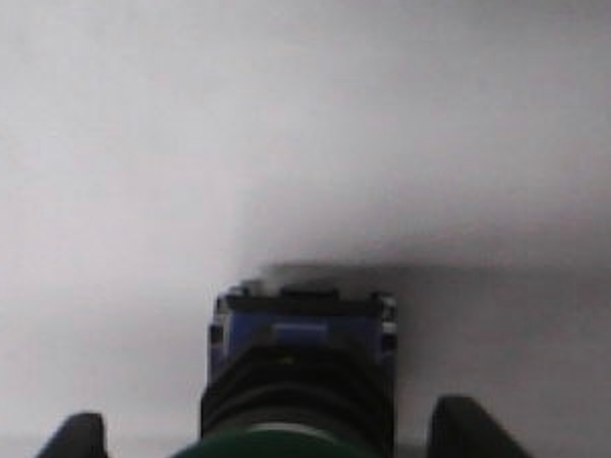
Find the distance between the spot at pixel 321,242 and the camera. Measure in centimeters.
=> about 18.1 centimeters
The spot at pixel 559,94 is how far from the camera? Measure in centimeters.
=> about 17.4 centimeters
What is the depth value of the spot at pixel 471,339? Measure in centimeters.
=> about 18.3 centimeters
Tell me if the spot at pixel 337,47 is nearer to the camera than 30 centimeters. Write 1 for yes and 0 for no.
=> 1
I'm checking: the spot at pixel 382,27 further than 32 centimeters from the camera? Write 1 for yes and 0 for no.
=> 0
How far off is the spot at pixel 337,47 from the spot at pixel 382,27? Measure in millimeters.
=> about 8 millimeters
